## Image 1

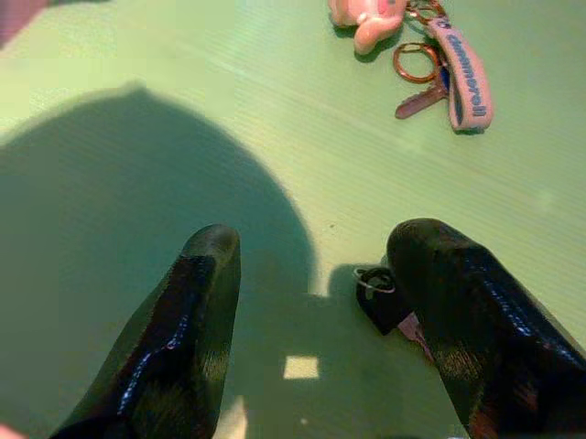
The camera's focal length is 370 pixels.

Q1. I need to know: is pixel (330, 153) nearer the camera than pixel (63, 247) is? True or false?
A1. False

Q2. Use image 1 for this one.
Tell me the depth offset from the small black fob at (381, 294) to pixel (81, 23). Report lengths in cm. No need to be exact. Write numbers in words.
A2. Four centimetres

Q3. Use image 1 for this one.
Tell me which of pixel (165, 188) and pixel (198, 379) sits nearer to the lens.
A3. Pixel (198, 379)

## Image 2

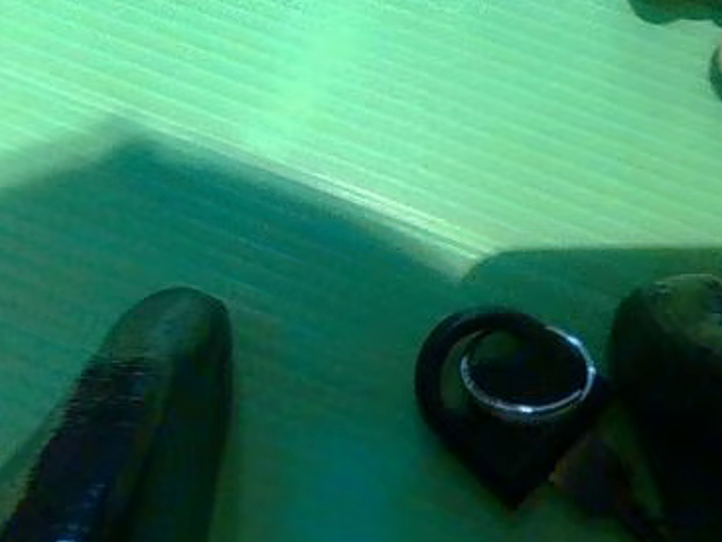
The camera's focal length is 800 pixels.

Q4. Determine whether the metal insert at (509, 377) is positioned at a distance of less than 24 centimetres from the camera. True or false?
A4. True

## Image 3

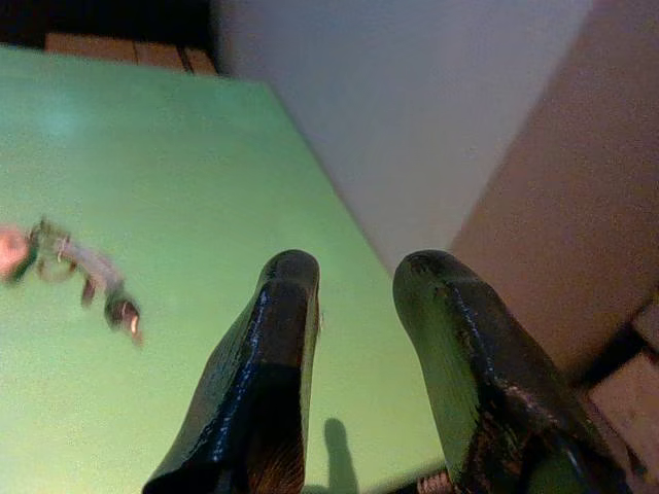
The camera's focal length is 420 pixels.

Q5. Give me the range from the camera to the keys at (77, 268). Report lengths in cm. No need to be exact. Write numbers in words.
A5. Thirty-one centimetres

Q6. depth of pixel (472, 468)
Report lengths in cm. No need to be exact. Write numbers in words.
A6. Seven centimetres

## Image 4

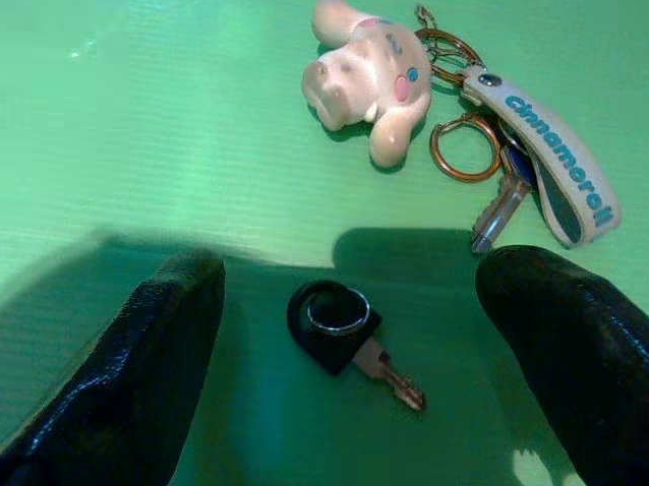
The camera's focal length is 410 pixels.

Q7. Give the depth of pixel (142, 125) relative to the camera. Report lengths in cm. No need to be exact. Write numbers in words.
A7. Thirteen centimetres

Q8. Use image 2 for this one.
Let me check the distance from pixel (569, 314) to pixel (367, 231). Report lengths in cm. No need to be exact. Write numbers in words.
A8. Three centimetres

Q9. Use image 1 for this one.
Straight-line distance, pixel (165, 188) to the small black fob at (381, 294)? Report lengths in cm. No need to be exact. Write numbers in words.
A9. Nine centimetres

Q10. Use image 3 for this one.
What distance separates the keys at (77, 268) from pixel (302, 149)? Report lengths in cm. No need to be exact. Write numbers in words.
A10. Thirty-one centimetres

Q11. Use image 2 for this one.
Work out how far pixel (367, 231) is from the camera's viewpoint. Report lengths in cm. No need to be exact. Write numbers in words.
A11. Eleven centimetres

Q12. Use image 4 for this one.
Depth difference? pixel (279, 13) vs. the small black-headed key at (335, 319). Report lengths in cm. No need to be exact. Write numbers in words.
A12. Four centimetres

